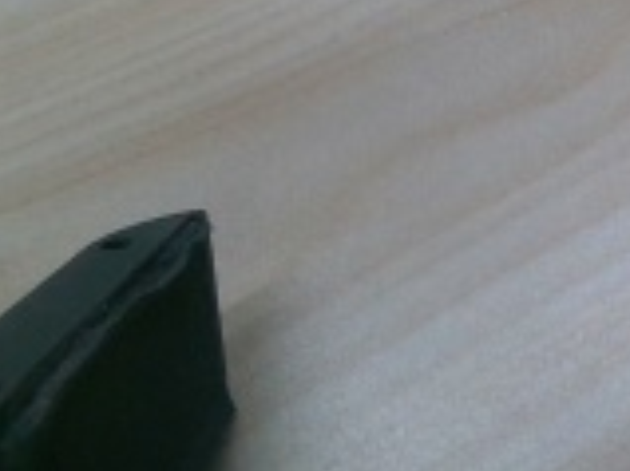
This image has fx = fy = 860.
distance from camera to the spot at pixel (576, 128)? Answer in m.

0.114 meters

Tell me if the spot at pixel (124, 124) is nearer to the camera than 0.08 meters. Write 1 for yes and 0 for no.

0

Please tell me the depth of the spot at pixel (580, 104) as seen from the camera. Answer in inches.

4.6 inches

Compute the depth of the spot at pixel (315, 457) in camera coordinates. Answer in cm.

10.0 centimeters

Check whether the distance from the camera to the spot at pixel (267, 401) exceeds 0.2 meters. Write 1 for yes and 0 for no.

0

